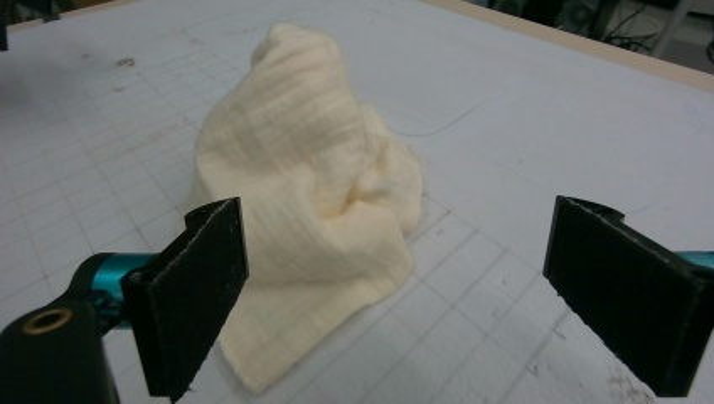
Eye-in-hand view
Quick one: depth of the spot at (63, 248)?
20.5 centimeters
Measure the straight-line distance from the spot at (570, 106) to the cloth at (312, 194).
23.6 centimeters
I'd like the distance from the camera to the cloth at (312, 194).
17.6 centimeters
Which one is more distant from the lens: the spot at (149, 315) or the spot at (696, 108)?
The spot at (696, 108)
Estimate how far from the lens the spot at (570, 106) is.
29.1 centimeters
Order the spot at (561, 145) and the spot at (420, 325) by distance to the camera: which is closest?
The spot at (420, 325)
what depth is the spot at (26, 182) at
24.3 centimeters
